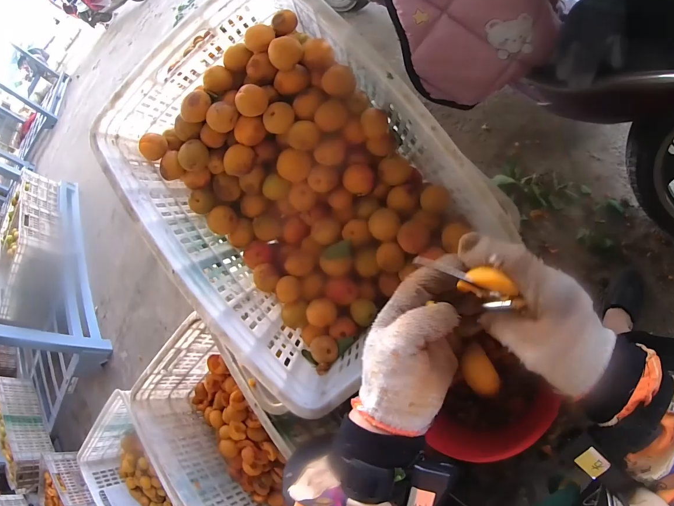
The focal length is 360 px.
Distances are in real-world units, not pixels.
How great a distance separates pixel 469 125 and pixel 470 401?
676mm

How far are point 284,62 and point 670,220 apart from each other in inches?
33.38

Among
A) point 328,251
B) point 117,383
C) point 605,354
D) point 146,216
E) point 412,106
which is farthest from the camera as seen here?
point 117,383

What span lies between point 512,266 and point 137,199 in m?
0.46

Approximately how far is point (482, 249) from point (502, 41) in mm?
333

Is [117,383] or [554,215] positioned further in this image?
[117,383]

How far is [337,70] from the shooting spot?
45.4 cm

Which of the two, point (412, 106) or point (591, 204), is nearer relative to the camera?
point (412, 106)

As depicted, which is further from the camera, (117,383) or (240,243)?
(117,383)

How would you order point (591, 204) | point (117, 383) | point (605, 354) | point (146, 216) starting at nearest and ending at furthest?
1. point (605, 354)
2. point (146, 216)
3. point (591, 204)
4. point (117, 383)

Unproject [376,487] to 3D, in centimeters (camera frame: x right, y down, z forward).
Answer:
(2.4, 18.6, 24.0)

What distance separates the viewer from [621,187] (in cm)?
63.6

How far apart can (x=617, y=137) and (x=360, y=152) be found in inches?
27.29

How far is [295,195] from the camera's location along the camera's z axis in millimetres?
557

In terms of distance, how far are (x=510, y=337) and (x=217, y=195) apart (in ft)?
1.65

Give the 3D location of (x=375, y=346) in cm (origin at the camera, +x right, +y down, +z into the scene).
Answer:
(2.7, 6.9, 25.8)

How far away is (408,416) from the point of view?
0.25m

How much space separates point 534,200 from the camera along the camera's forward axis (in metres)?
0.74

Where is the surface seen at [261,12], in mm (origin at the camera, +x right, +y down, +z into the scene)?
(-137, -378, 469)

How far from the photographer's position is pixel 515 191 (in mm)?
765

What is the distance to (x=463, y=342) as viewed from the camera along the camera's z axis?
30.3 cm

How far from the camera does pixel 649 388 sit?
0.17 m

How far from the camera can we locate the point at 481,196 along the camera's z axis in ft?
1.23
